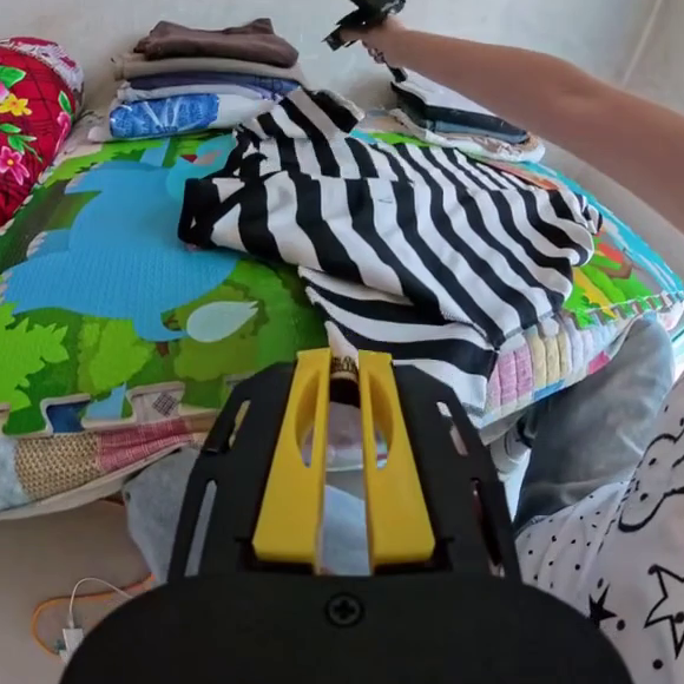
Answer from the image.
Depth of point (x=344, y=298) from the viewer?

approx. 362 mm

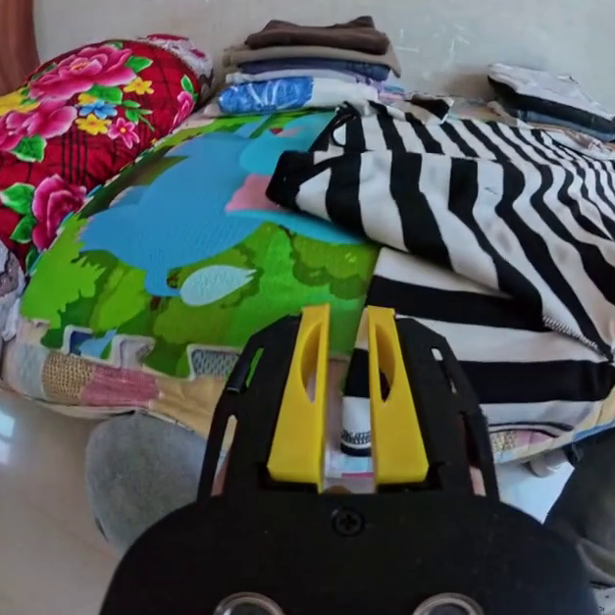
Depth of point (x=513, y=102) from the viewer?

approx. 501 mm

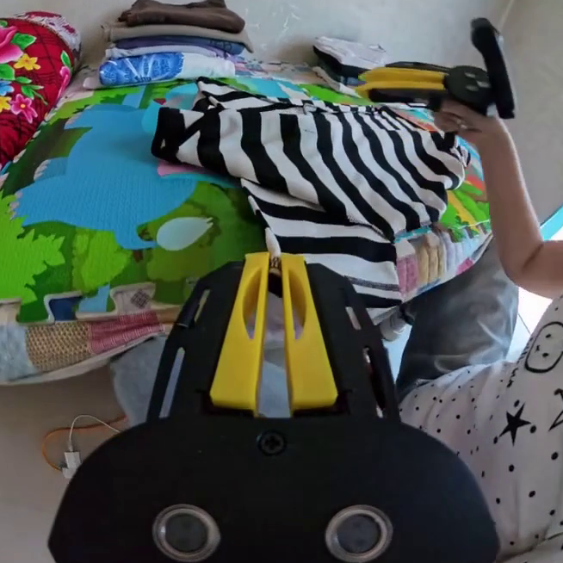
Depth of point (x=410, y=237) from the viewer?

approx. 376 mm

